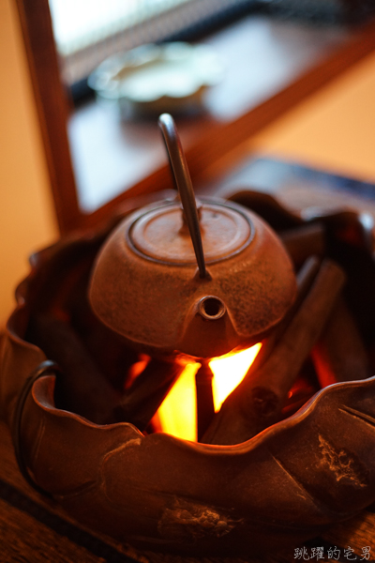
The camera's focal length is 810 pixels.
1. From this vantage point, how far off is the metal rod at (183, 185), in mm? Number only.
579
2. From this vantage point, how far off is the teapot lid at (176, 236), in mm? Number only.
666
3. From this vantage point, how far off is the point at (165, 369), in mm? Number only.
680
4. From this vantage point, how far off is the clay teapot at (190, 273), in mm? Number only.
634
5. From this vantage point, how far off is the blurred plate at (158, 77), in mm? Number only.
1308
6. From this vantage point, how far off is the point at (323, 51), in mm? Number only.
1500
